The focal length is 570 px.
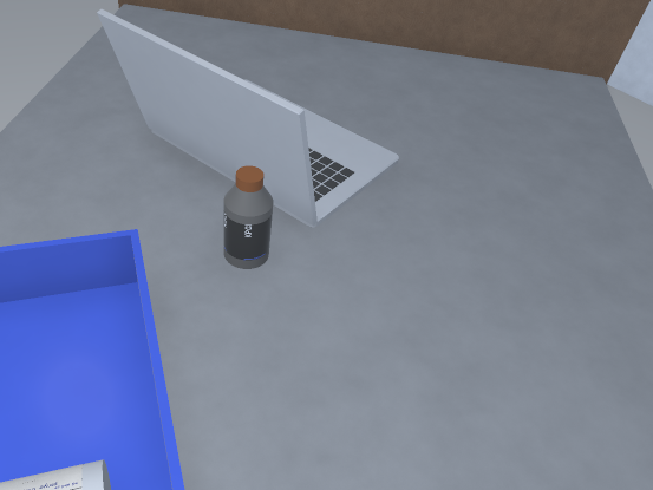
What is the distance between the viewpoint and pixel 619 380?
63.0 cm

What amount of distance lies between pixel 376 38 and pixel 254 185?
67.8 cm

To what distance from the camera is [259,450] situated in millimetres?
511

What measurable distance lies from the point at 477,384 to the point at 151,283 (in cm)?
37.1

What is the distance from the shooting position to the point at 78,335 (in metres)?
0.570

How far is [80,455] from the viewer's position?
479 mm

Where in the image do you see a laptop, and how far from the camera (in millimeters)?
(245, 126), 663 millimeters

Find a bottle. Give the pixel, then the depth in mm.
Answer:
[247,220], 624 mm

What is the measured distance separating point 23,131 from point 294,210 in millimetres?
427

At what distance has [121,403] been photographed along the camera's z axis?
0.522 meters

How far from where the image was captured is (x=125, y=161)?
79.8cm

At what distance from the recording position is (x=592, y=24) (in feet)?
3.650

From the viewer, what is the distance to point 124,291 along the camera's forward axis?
62.2cm

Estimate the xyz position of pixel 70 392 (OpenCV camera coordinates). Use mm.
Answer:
(-244, 140, 522)

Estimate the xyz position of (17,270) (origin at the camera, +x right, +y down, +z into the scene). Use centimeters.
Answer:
(-31.8, 2.6, 56.6)
